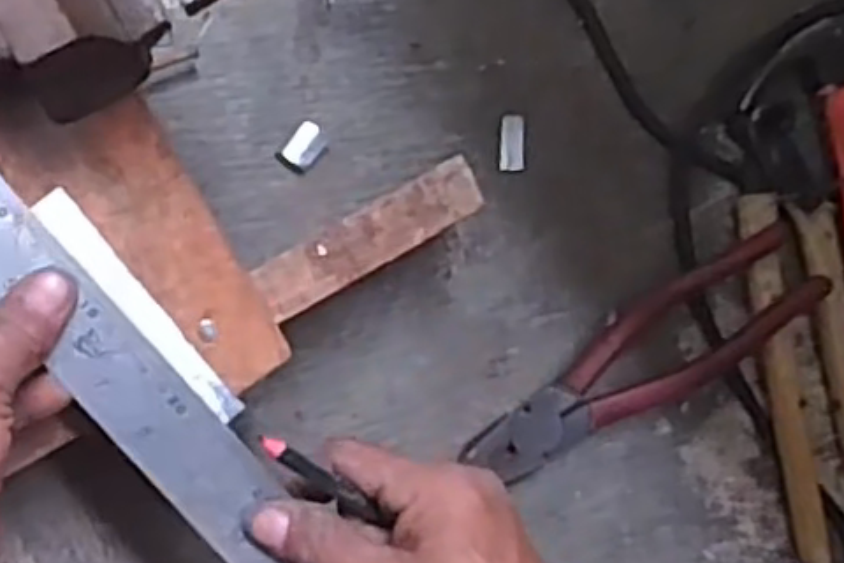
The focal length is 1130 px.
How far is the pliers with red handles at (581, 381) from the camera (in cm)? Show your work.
Opposite edges: (484, 470), (806, 273)
Actual span ≈ 18.1 cm
Span in the image = √((806 − 484)² + (470 − 273)²) = 377 px
Distance = focal length × actual span ÷ span in the image = 1130 × 18.1 ÷ 377 = 54.3 cm
